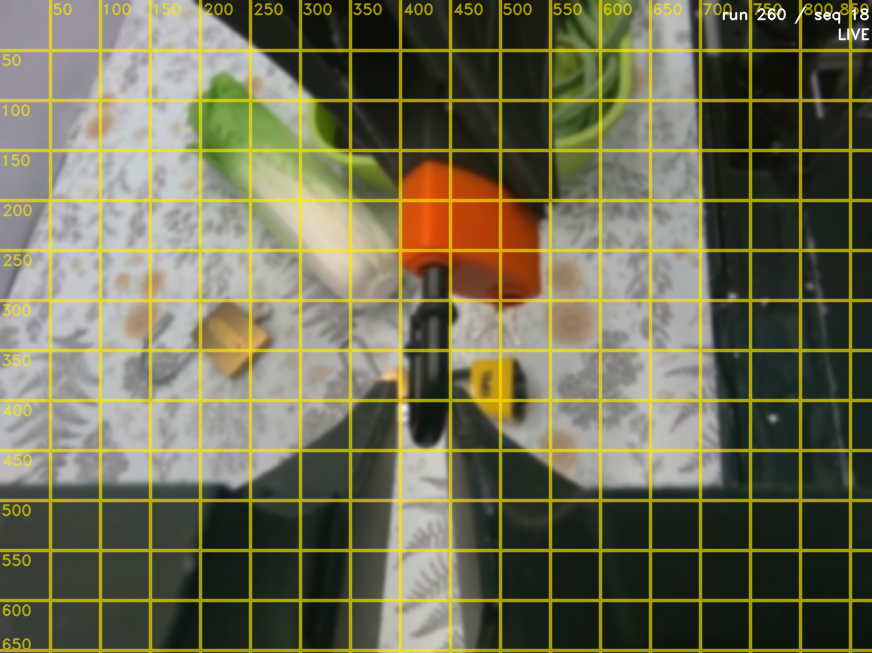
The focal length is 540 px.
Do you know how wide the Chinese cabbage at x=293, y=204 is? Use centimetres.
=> 7.6 centimetres.
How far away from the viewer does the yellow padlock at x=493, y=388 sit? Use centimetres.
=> 40.3 centimetres.
